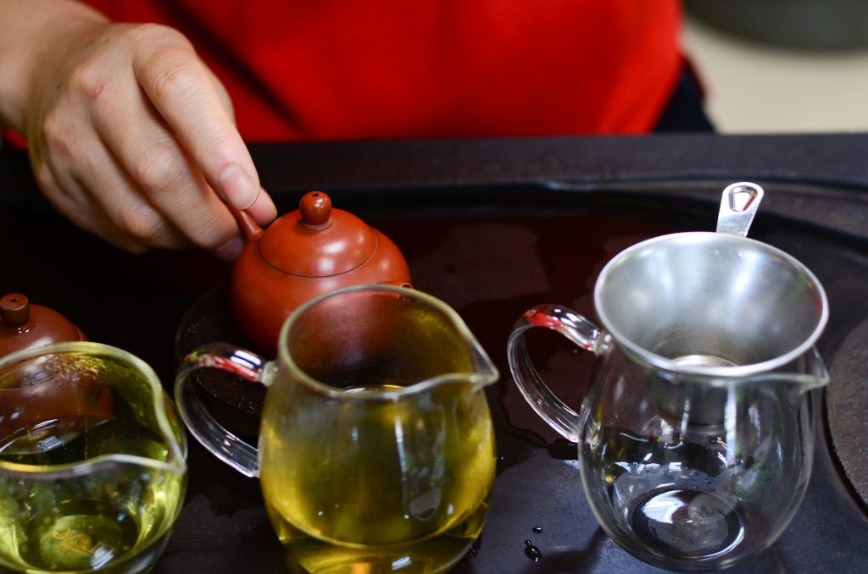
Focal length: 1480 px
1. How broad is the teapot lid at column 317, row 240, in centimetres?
5.0 centimetres.
